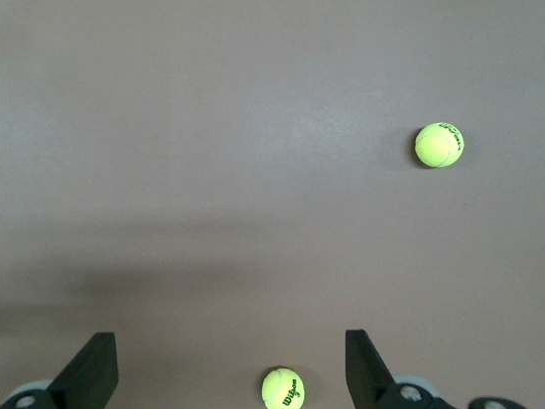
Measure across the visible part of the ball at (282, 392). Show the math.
Actual size ≈ 6.4 cm
Edges: (262, 392), (303, 392)
Size in the image = 303 - 262 = 41 px
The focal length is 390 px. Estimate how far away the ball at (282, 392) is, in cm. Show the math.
Distance = focal length * actual size / size in the image = 390 * 6.4 / 41 = 60.9 cm
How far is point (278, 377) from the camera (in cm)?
61.3
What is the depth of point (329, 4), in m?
0.601
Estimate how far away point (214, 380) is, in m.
0.655
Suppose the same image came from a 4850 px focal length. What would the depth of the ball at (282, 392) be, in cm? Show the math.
Distance = focal length * actual size / size in the image = 4850 * 6.4 / 41 = 757.1 cm
